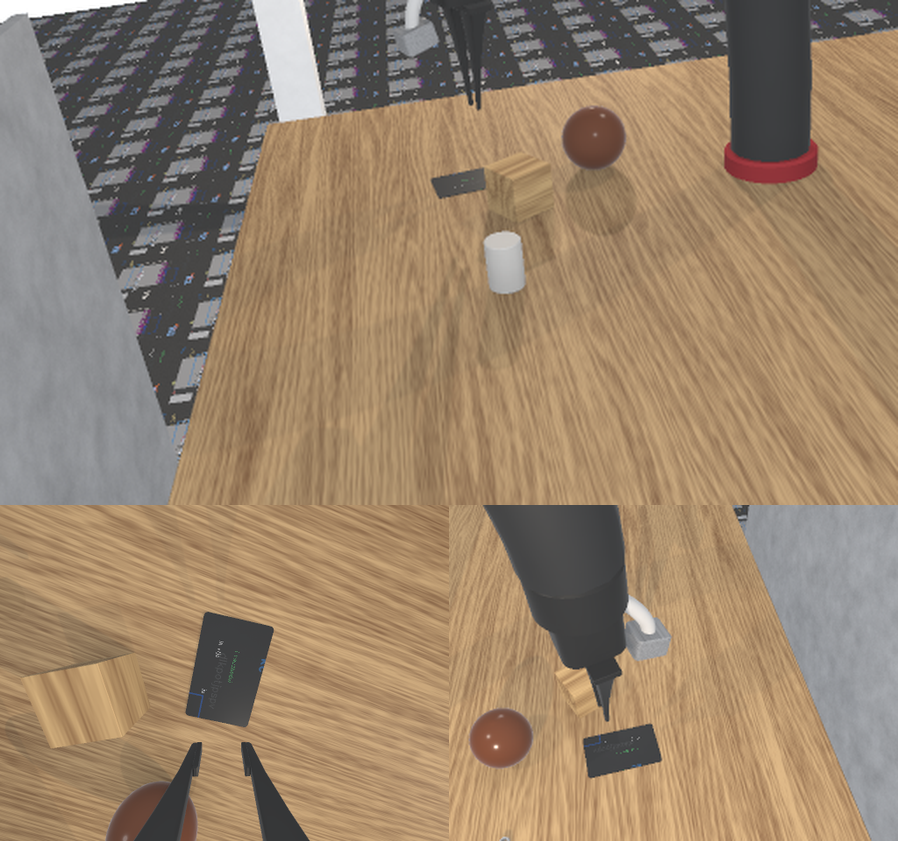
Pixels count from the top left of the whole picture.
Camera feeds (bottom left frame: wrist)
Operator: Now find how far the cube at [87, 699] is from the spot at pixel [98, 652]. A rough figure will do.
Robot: 0.06m
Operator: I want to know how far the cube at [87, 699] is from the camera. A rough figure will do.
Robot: 0.11m
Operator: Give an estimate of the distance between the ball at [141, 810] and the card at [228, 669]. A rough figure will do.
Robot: 0.12m
